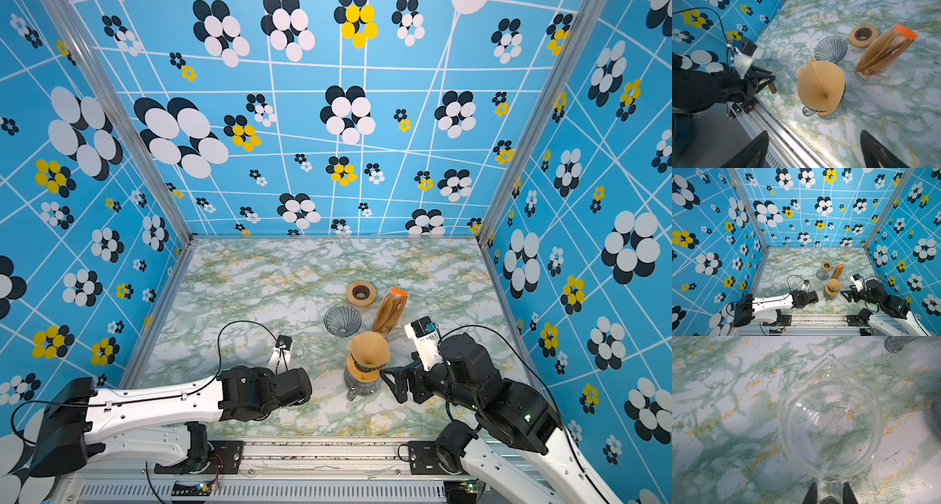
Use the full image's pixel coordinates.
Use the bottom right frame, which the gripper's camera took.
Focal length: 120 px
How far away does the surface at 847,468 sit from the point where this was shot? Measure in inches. Looks like 6.8 in.
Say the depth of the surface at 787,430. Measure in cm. I'd estimate 21.1 cm.
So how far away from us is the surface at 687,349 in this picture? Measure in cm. The camera is 30.3 cm from the surface at 687,349.
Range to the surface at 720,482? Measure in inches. Estimated at 8.9 in.
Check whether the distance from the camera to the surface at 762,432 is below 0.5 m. yes
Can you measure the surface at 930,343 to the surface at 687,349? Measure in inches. About 18.6 in apart.
